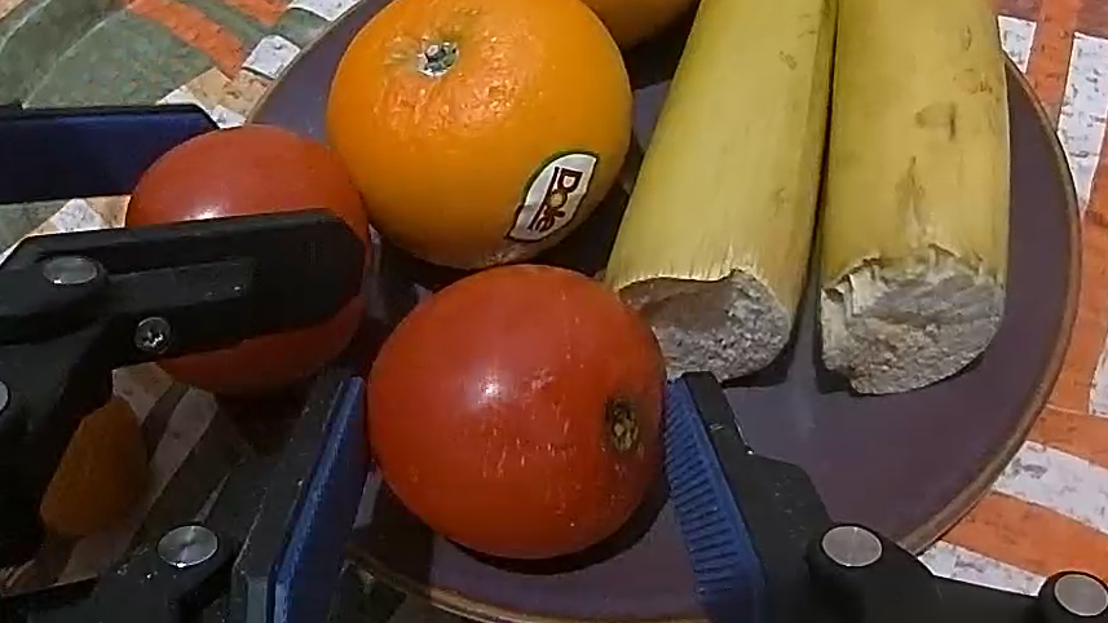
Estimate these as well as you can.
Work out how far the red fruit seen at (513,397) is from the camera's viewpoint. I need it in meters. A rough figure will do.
0.10 meters.

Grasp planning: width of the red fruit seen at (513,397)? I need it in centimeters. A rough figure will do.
My estimate is 4 centimeters.

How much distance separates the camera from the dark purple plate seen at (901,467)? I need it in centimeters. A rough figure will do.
Roughly 12 centimeters from the viewpoint.

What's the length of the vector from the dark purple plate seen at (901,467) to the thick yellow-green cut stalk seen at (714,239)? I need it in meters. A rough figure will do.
That's roughly 0.05 meters.

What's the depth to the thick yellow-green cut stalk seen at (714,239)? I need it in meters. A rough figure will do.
0.13 meters or so.

